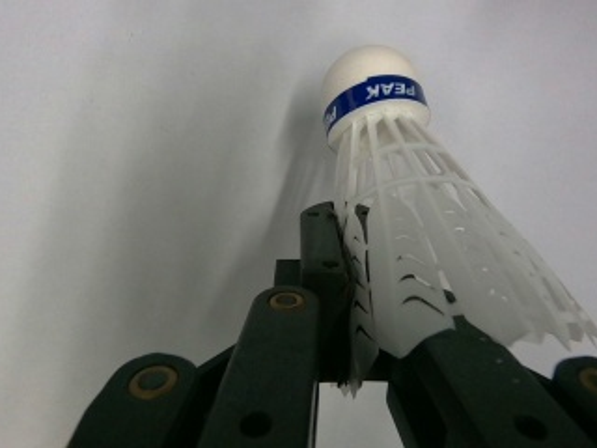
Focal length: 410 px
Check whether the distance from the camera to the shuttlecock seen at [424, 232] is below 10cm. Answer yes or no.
yes
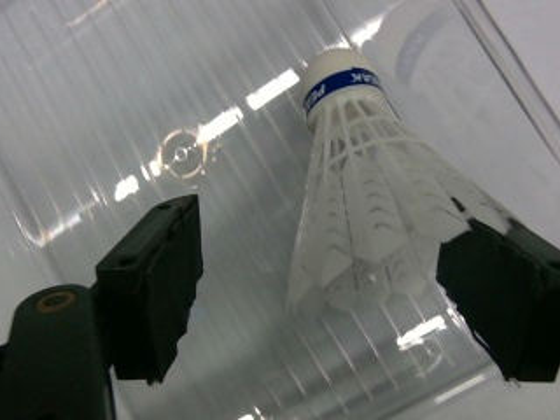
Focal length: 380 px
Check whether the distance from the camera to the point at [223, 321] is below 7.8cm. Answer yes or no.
no
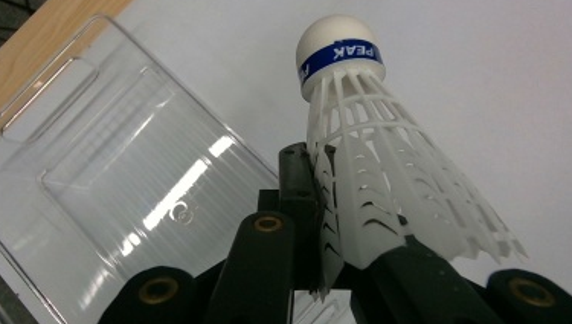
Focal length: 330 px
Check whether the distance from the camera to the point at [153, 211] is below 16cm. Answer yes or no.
no
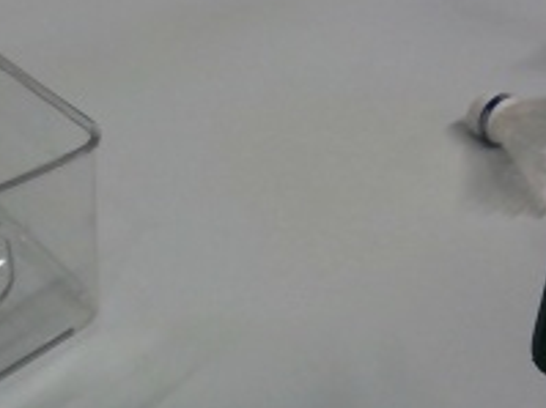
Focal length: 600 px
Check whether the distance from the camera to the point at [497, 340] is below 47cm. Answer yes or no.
yes
